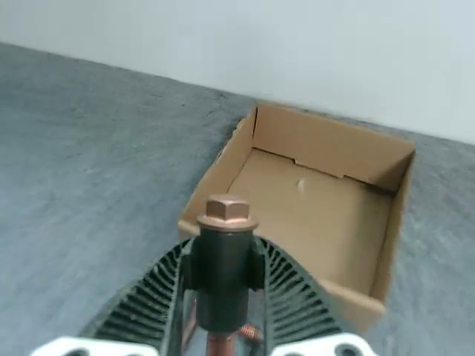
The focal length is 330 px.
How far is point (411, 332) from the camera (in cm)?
24.6
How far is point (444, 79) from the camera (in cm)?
32.4
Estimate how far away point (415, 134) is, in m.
0.37
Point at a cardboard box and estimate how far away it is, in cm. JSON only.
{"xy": [323, 182], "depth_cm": 33.2}
